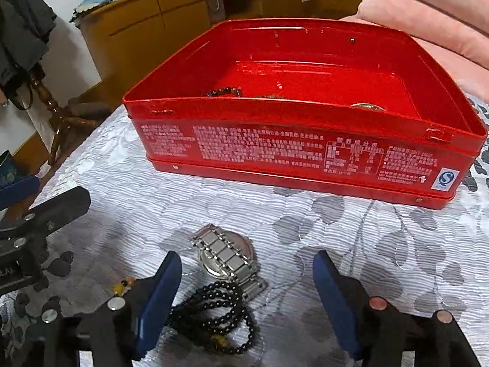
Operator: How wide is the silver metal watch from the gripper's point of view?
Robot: 2.9 centimeters
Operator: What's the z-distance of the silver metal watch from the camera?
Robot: 12.9 centimeters
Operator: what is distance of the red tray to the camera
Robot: 11.3 centimeters
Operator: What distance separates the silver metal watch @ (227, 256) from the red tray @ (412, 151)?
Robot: 11.8 centimeters
